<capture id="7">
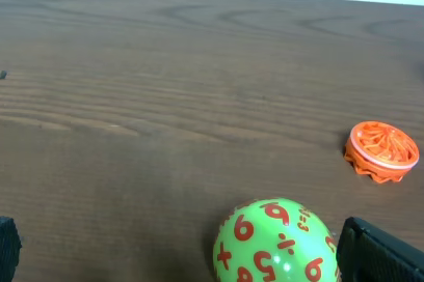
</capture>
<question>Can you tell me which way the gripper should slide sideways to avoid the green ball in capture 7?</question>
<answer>left</answer>
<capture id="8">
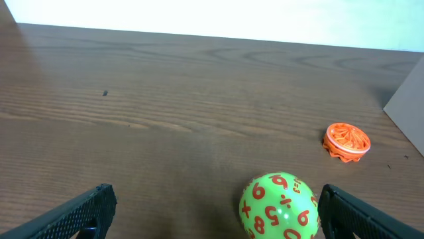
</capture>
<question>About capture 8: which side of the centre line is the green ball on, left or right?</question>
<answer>right</answer>
